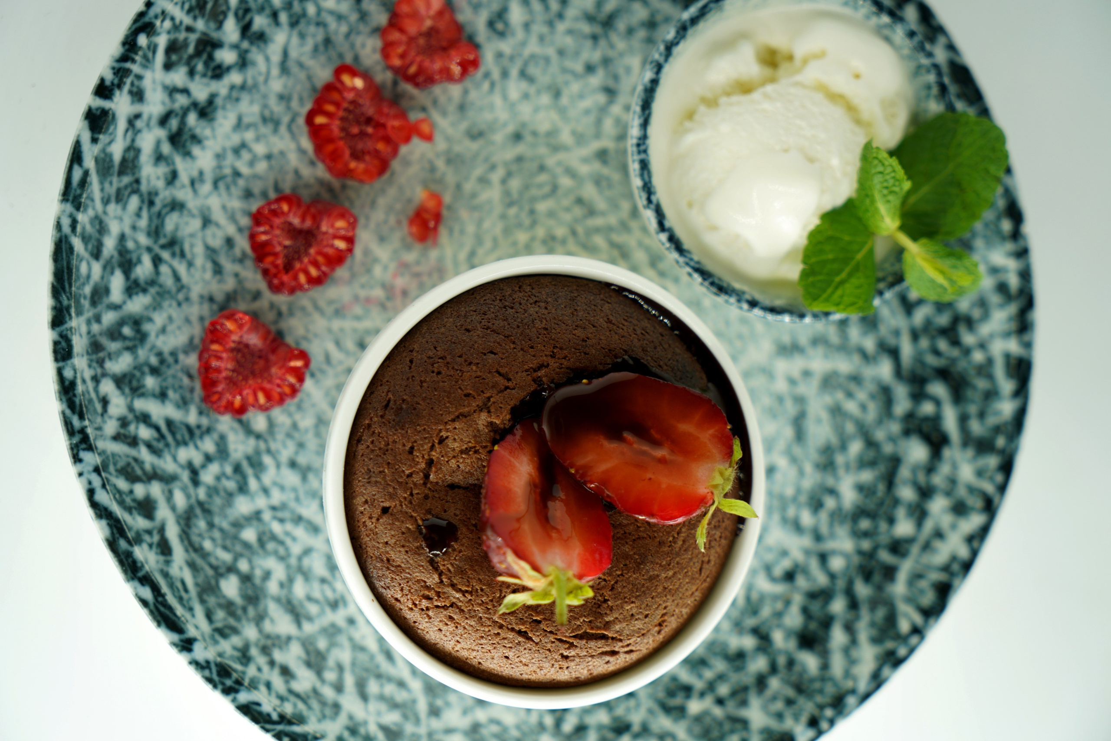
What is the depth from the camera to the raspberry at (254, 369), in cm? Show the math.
Edges: (198, 361), (310, 361)
Actual size across the line of sight: about 2.4 cm
Size in the image = 310 - 198 = 112 px
Focal length: about 1630 px
Distance = focal length * actual size / size in the image = 1630 * 2.4 / 112 = 34.9 cm
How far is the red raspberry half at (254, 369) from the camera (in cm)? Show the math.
Edges: (199, 363), (310, 363)
Actual size across the line of sight: about 2.4 cm
Size in the image = 310 - 199 = 111 px
Distance = focal length * actual size / size in the image = 1630 * 2.4 / 111 = 35.2 cm
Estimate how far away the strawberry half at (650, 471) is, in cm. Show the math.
Edges: (544, 409), (757, 516)
Actual size across the line of sight: about 4.7 cm
Size in the image = sqrt((757 - 544)^2 + (516 - 409)^2) = 238 px
Distance = focal length * actual size / size in the image = 1630 * 4.7 / 238 = 32.2 cm
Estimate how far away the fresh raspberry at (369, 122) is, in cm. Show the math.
Edges: (334, 69), (431, 140)
Actual size across the line of sight: about 2.6 cm
Size in the image = sqrt((431 - 334)^2 + (140 - 69)^2) = 120 px
Distance = focal length * actual size / size in the image = 1630 * 2.6 / 120 = 35.3 cm
